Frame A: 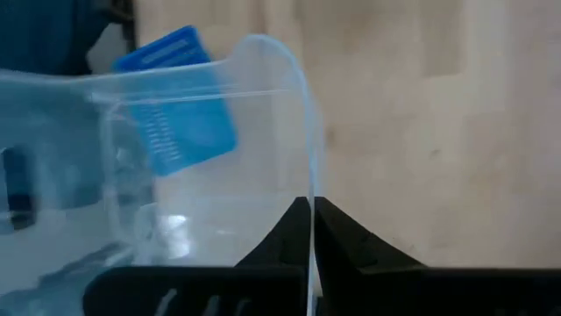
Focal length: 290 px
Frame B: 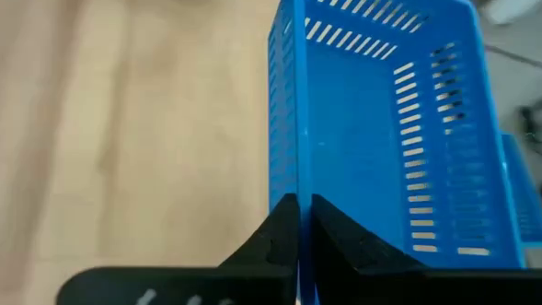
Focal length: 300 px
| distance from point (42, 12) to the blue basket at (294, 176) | 0.340 metres |
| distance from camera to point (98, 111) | 0.280 metres |
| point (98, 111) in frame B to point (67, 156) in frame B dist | 0.050 metres |
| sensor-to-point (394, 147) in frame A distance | 0.359 metres |
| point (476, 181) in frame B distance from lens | 0.157 metres |
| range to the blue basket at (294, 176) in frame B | 0.106 metres |
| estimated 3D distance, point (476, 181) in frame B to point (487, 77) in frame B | 0.056 metres |
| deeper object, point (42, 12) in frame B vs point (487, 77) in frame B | Point (42, 12) in frame B |
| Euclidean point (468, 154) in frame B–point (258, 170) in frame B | 0.198 metres |
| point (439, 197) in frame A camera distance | 0.356 metres |
